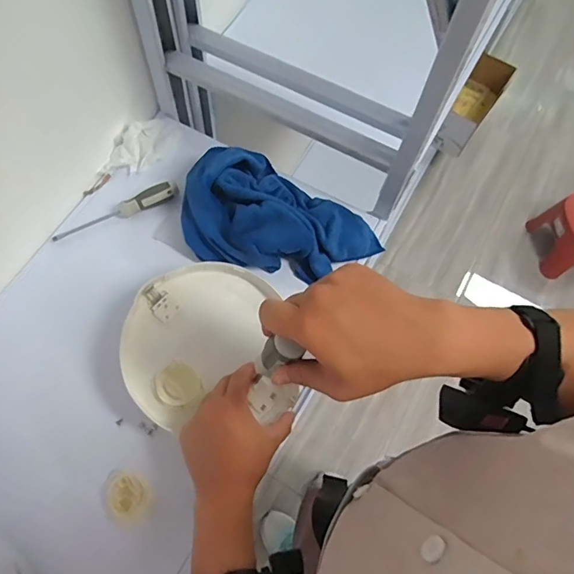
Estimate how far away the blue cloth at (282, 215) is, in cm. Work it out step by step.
Opposite edges: (182, 202), (383, 248)
Physical span parallel to the image plane ≈ 28.3 cm
Span in pixels = √((383 - 182)² + (248 - 202)²) = 206 px
Focal length ≈ 470 px
Distance = focal length · physical span / span in pixels = 470 · 28.3 / 206 = 64.6 cm
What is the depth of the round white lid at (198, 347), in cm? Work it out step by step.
Opposite edges: (125, 387), (298, 387)
Physical span parallel to the image plane ≈ 21.3 cm
Span in pixels = 298 - 125 = 173 px
Distance = focal length · physical span / span in pixels = 470 · 21.3 / 173 = 57.9 cm
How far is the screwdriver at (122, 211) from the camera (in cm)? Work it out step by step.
Opposite edges: (53, 236), (177, 187)
Physical span parallel to the image plane ≈ 19.5 cm
Span in pixels = √((177 - 53)² + (236 - 187)²) = 133 px
Distance = focal length · physical span / span in pixels = 470 · 19.5 / 133 = 68.9 cm
